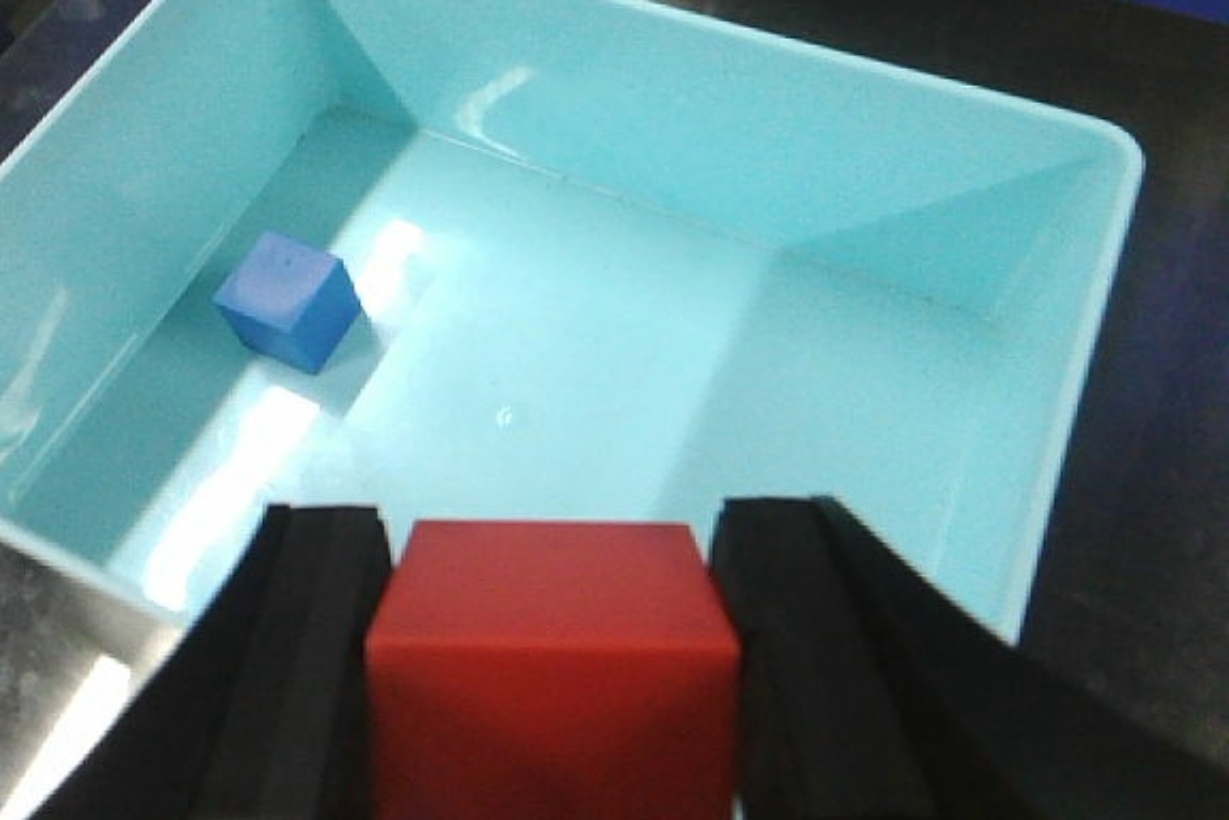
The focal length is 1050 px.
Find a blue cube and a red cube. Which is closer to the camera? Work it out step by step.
Blue cube: at (286, 300), depth ~ 37.4 cm
Red cube: at (553, 663), depth ~ 9.4 cm
Compare the depths: 9.4 < 37.4
Answer: red cube
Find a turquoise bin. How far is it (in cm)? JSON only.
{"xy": [681, 261], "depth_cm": 41.6}
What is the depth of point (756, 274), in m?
0.410
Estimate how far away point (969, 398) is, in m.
0.376
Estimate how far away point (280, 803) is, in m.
0.073
